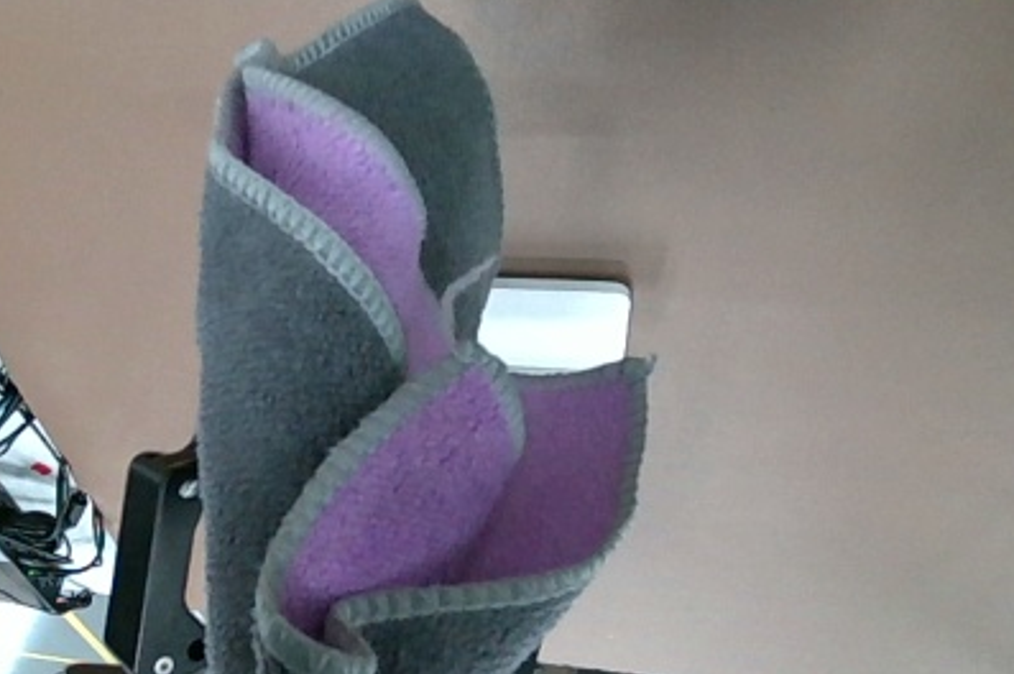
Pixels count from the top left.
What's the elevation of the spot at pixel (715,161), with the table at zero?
0.000 meters
